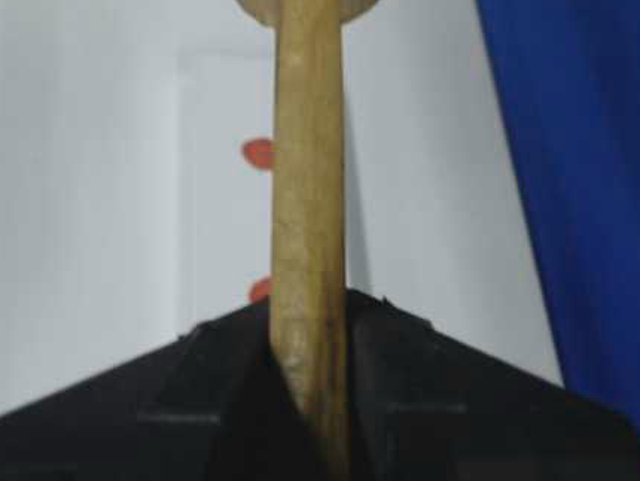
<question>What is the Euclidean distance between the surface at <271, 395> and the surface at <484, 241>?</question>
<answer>They're about 11.1 inches apart.</answer>
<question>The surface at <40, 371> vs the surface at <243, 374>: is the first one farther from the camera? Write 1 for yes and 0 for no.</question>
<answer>1</answer>
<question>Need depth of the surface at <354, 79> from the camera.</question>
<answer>Estimated at 16.9 inches.</answer>
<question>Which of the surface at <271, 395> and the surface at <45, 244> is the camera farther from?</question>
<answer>The surface at <45, 244>, by depth.</answer>
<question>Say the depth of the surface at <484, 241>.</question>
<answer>That's 15.4 inches.</answer>
